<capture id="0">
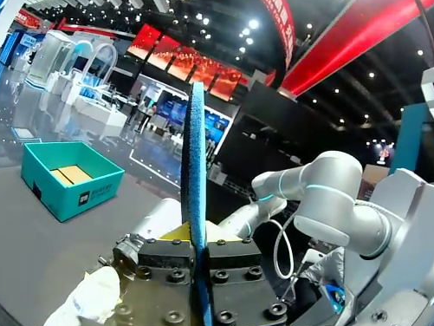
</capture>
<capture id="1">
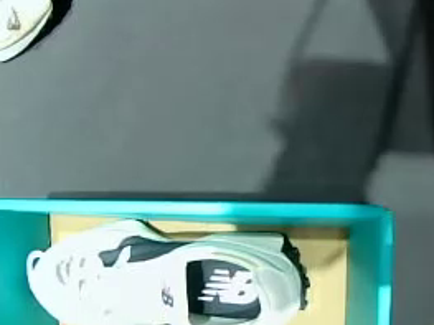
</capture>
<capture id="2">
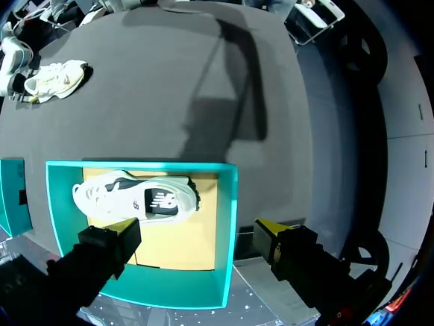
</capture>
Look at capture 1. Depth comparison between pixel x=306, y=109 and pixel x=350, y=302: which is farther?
Pixel x=306, y=109.
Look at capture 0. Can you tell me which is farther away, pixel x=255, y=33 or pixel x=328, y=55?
Pixel x=255, y=33.
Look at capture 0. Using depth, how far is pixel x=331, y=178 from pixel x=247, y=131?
2.43 m.
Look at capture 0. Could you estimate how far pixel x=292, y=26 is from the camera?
3.47 m.
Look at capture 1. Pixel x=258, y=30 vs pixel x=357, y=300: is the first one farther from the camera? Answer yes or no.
Yes.
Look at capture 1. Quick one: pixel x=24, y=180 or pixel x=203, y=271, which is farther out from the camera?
Pixel x=24, y=180.
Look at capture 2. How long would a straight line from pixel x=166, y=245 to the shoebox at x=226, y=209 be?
0.20 m.
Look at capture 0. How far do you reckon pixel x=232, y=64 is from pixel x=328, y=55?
4.04 m.
